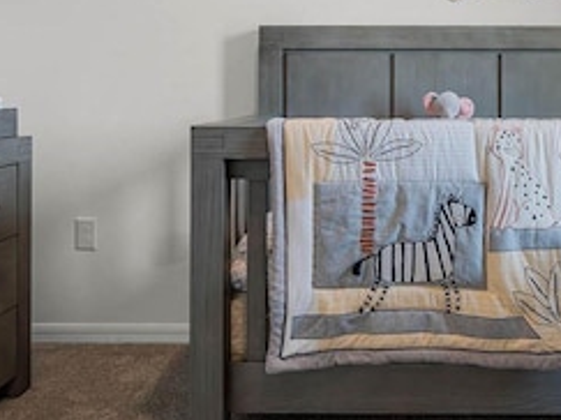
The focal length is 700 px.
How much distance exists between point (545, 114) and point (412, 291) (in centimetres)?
108

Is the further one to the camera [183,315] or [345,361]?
[183,315]

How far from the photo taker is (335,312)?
154 centimetres

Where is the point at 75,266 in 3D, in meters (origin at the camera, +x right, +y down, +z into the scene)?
(-0.69, 0.19, 2.66)

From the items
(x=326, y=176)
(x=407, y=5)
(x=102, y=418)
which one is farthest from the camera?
(x=407, y=5)

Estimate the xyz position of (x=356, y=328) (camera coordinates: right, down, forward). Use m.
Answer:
(0.17, 0.26, 1.55)

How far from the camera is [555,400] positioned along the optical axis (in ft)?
5.04

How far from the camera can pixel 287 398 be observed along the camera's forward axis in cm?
164

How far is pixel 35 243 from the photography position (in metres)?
2.67

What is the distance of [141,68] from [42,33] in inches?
14.3

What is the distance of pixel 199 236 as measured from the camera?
5.27ft

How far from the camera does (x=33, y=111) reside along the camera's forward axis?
8.57 ft

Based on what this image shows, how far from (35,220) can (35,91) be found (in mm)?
447

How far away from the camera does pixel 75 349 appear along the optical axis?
8.51ft

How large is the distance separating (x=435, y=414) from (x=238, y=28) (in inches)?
56.7

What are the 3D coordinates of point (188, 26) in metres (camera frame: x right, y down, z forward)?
(-0.31, -0.64, 2.48)

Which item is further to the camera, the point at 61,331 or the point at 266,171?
the point at 61,331

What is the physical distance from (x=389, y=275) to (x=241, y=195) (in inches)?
33.7

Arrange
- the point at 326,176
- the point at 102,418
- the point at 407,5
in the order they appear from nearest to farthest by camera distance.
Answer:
the point at 326,176 < the point at 102,418 < the point at 407,5

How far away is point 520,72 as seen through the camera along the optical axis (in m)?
2.26

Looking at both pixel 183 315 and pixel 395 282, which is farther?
pixel 183 315

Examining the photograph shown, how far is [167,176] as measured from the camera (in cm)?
255

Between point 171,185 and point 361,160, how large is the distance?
1.19 m
